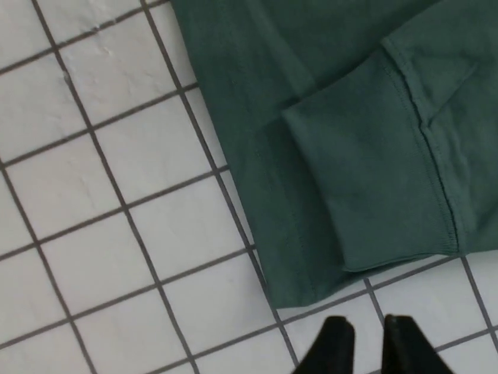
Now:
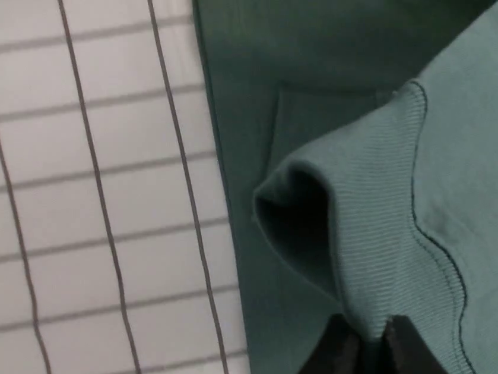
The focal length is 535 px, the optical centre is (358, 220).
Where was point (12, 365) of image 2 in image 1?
out of view
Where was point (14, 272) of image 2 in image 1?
out of view
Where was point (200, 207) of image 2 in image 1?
out of view
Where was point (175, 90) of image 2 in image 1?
out of view
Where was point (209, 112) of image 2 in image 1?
out of view
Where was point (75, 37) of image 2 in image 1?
out of view
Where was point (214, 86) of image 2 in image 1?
out of view
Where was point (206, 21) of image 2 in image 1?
out of view
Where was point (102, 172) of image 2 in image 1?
out of view
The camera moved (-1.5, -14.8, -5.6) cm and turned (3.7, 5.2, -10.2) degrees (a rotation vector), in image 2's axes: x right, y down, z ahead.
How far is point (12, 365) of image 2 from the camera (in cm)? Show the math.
In image 1: out of view, so can't triangulate
Depth ~ 29.6 cm
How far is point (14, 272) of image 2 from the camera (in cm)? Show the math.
In image 1: out of view, so can't triangulate
Depth ~ 29.5 cm
